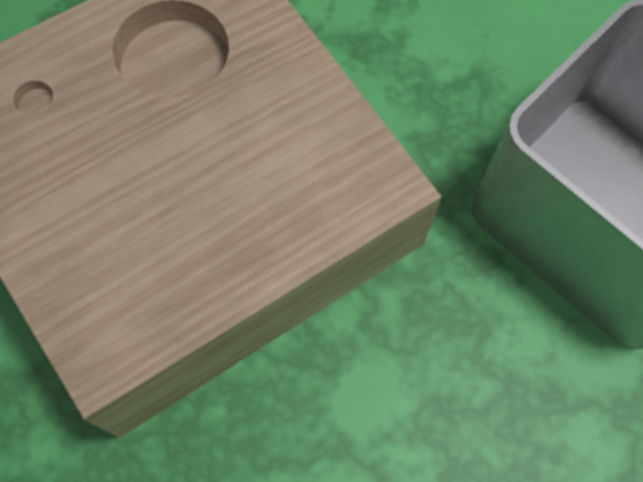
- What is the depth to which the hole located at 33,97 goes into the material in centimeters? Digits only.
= 0.6
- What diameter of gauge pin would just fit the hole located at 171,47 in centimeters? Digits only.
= 5.1
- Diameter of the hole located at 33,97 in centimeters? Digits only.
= 1.7
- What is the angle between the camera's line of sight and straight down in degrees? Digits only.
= 23
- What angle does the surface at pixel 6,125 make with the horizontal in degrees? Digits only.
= 0
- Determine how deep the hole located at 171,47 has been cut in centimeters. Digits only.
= 1.4
